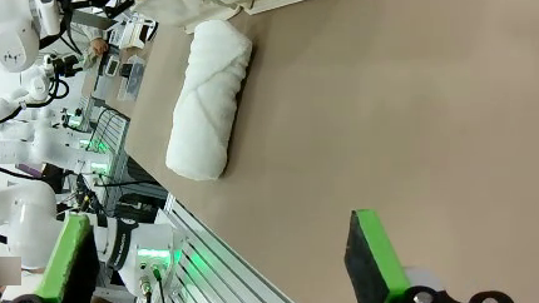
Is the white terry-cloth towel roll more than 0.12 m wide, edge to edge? no
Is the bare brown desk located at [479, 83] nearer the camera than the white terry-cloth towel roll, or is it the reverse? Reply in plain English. The bare brown desk is nearer.
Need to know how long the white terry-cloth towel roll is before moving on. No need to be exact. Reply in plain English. I'd guess 0.22 m.
